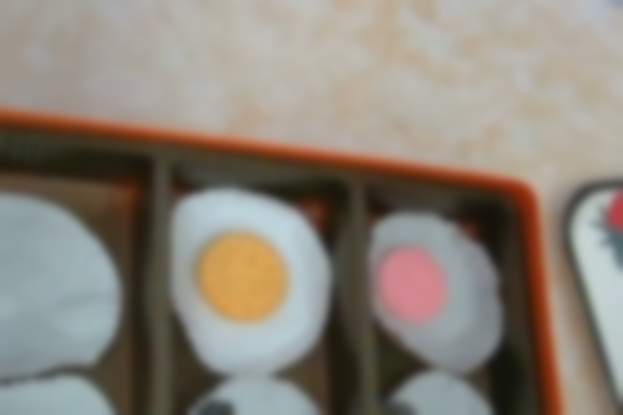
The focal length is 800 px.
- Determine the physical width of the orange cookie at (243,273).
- 4.8 centimeters
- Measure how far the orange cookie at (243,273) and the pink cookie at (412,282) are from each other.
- 10.3 centimeters
